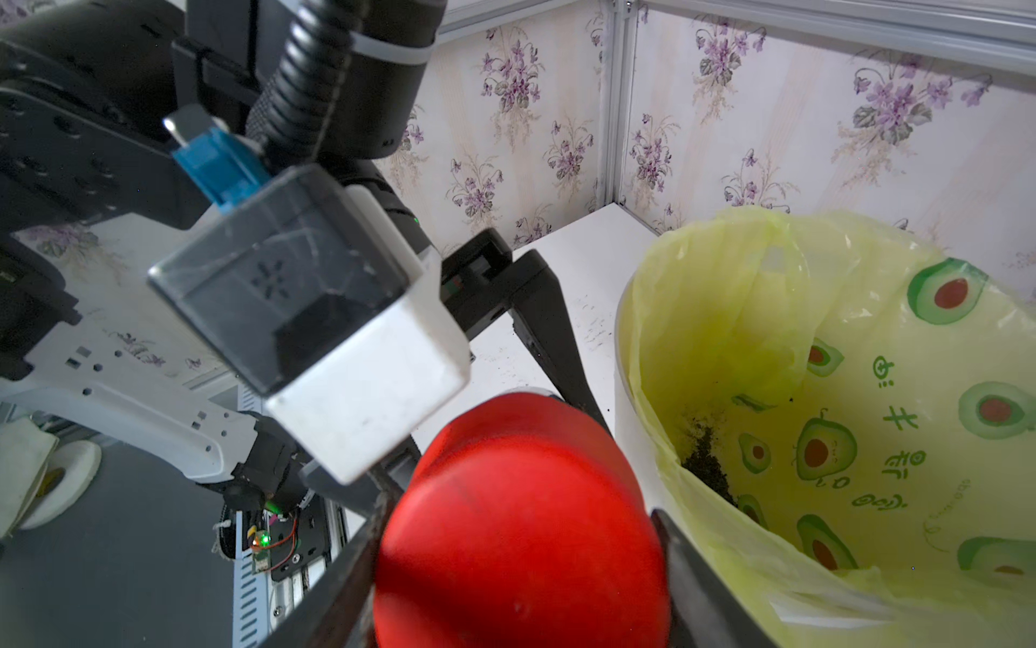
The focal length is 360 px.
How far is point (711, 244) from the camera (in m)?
0.320
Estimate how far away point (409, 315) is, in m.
0.065
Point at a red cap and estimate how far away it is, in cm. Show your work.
Pixel: (519, 557)
Opposite edges: (389, 520), (649, 520)
Apparent size = 649 - 389 = 260 px
True size: about 5.6 cm
Distance = focal length * true size / apparent size = 360 * 5.6 / 260 = 7.8 cm
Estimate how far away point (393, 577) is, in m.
0.075
